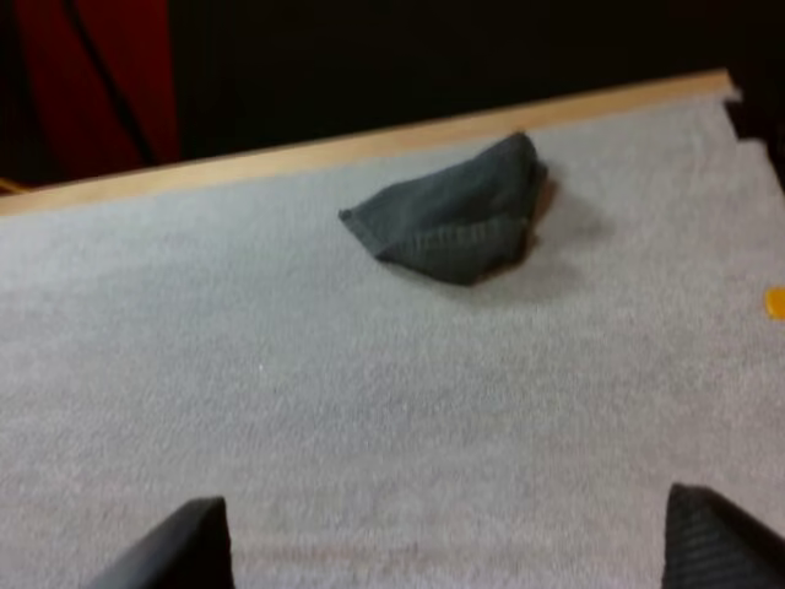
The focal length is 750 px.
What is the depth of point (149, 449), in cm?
54.8
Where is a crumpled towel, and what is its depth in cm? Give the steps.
Pixel: (454, 221)
Edges: (374, 258), (538, 189)
Size in pixels = sqrt((538 - 374)^2 + (258 - 189)^2) = 178 px
True size ≈ 14.7 cm
Distance = focal length * true size / size in pixels = 750 * 14.7 / 178 = 61.9 cm
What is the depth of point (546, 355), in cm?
50.1
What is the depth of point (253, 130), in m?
1.274
